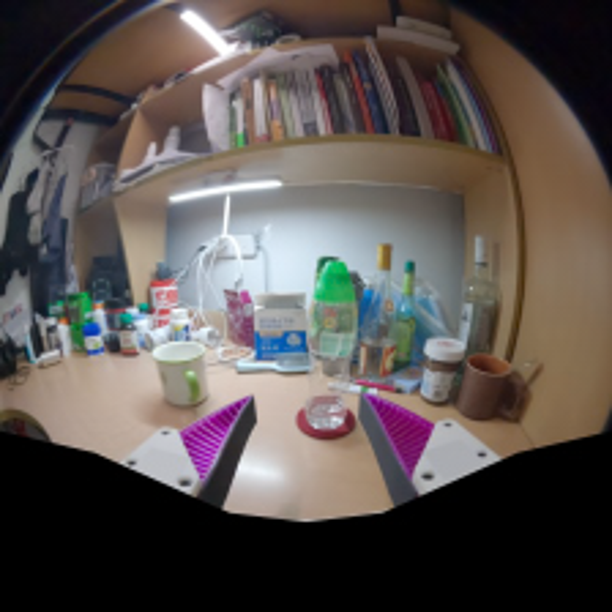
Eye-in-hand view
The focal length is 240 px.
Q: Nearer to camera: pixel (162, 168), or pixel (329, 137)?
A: pixel (329, 137)
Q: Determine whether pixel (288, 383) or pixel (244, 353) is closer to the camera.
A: pixel (288, 383)
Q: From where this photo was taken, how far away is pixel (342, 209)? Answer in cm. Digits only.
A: 71
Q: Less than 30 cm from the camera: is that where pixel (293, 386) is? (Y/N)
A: N
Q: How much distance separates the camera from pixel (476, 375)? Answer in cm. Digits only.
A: 29
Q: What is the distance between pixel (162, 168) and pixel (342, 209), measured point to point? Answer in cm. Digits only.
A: 54
